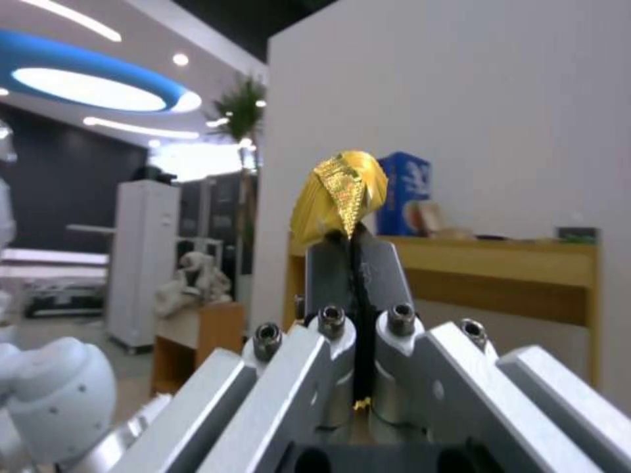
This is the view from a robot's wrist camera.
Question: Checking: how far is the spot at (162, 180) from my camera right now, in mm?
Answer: Looks like 3046 mm.

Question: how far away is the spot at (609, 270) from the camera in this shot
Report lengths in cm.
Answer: Somewhere near 133.9 cm.

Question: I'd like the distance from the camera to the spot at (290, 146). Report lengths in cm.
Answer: Approximately 267.1 cm.

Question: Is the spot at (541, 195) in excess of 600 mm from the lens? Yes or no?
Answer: yes

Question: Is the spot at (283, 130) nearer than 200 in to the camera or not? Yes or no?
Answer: yes

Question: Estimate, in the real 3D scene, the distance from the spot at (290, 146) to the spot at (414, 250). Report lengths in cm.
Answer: Roughly 154.8 cm.

